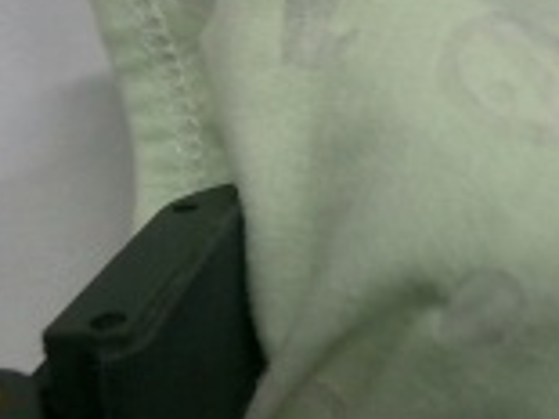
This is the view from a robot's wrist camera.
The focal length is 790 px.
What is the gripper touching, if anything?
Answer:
pale green fabric
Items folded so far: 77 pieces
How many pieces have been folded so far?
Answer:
77 pieces
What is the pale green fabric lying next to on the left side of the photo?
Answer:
a plain pale grey surface
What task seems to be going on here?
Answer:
handling or folding a cloth
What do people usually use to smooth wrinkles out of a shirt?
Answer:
an iron
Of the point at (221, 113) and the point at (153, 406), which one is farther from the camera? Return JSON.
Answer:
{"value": "point at (221, 113)"}
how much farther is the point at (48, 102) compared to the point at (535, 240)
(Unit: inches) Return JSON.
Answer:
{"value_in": 2.8}
